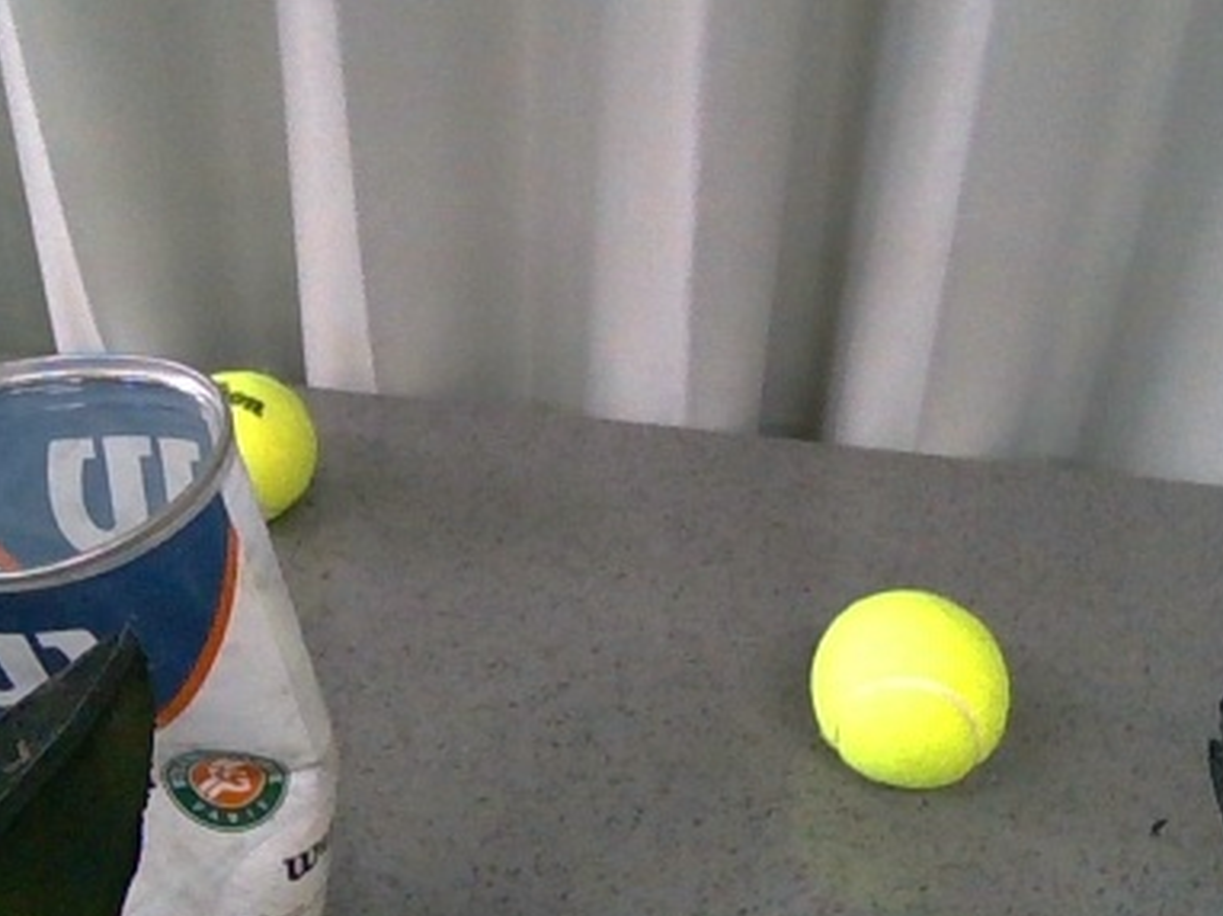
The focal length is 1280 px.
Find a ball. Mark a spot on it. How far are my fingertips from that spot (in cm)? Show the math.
Where the fingertips would meet: at (658, 676), depth ≈ 10.0 cm
Ball: at (910, 687), depth ≈ 42.4 cm
Forward = object depth - fingertip depth = 42.4 - 10.0 = 32.4 cm
Right of the fingertips ≈ 10.9 cm
Down from the fingertips ≈ 7.6 cm
Distance = sqrt(forward^2 + right^2 + down^2) = sqrt(32.4^2 + 10.9^2 + 7.6^2) = 35.0 cm
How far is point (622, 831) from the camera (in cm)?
43.6
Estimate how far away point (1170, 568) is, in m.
0.571
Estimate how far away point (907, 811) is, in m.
0.445
